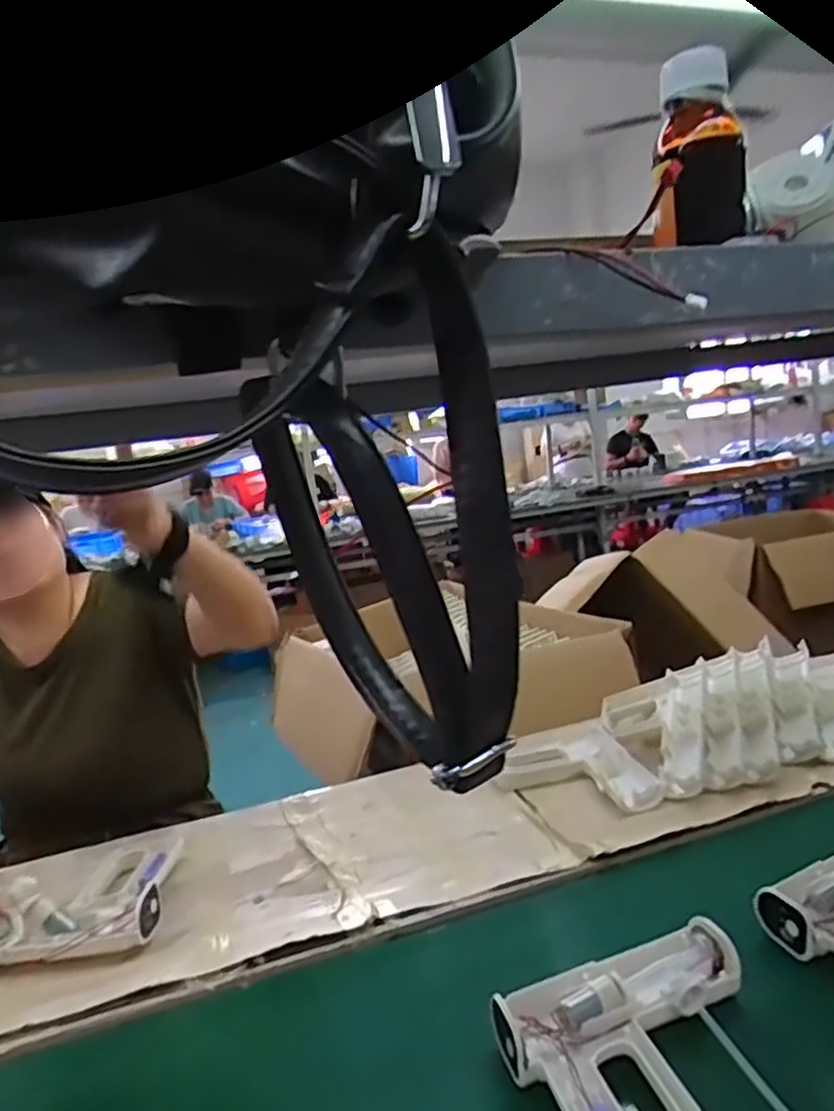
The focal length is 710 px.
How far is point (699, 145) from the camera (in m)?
0.344
